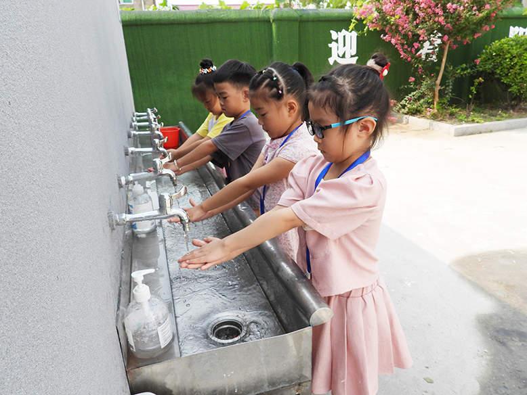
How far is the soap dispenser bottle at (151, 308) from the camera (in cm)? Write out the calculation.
Endpoints: (138, 270), (154, 357)
Actual size ≈ 22.4 cm
Size in the image = √((154 - 138)² + (357 - 270)²) = 88 px
Focal length ≈ 360 px
Depth = focal length · actual size / size in the image = 360 · 22.4 / 88 = 91.6 cm
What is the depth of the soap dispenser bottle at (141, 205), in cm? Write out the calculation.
Endpoints: (136, 182), (145, 233)
Actual size ≈ 23.3 cm
Size in the image = √((145 - 136)² + (233 - 182)²) = 52 px
Depth = focal length · actual size / size in the image = 360 · 23.3 / 52 = 161.3 cm
